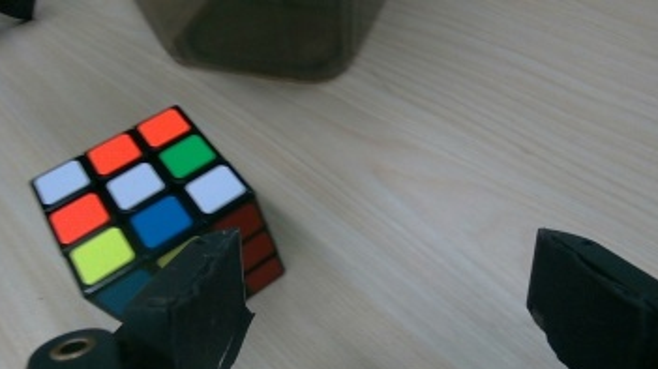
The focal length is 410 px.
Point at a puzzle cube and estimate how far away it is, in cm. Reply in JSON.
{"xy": [152, 191], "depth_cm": 12.7}
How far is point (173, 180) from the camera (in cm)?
12.9
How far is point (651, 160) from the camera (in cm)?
19.5
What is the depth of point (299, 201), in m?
0.194
